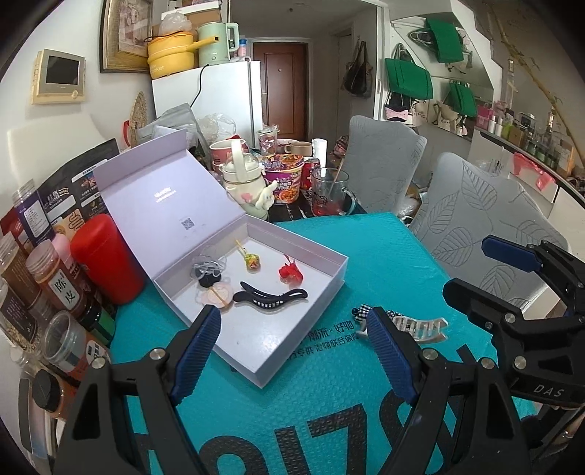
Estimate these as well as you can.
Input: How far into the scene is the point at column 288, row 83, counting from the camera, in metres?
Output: 3.040 metres
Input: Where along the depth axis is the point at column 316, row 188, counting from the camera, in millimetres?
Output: 478 millimetres
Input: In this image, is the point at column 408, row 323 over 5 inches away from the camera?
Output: yes
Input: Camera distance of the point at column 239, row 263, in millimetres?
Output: 405 millimetres
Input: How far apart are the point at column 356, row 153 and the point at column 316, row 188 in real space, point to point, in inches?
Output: 21.7 inches
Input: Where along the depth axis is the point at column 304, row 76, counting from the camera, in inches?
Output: 117.6 inches
